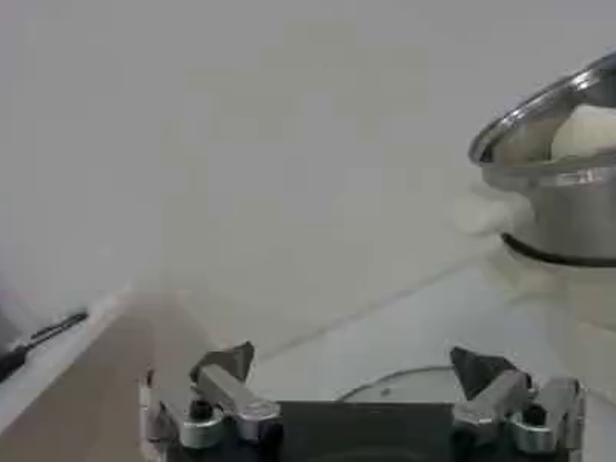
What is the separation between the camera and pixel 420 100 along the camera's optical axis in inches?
26.50

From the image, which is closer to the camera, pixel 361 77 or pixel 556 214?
pixel 556 214

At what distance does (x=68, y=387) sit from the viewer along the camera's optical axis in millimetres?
847

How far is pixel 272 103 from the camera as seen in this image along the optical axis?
0.688 meters

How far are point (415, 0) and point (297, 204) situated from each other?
312 mm

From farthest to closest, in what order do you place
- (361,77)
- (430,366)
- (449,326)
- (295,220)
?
(295,220) → (361,77) → (449,326) → (430,366)

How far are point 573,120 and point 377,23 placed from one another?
303 mm

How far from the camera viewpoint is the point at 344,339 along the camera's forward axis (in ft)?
2.399

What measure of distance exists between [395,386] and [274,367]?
0.259m

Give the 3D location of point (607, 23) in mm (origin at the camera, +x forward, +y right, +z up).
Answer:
(621, 380, 263)

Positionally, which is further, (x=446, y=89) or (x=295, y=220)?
(x=295, y=220)

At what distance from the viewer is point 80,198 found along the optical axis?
74.6 cm

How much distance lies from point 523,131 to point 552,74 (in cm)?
24.8

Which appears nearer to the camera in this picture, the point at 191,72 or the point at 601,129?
the point at 601,129

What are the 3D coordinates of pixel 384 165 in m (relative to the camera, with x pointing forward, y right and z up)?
(0.704, 0.108, 0.092)

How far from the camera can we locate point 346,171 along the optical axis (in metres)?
0.710

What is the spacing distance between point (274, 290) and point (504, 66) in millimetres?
452

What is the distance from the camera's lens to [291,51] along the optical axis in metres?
0.666

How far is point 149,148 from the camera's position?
0.718 m

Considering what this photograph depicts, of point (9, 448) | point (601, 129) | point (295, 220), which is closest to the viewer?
point (601, 129)

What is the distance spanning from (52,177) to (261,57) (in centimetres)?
34.7

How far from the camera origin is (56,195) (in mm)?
747

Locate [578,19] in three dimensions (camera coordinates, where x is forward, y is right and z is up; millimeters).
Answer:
(623, 343, 269)
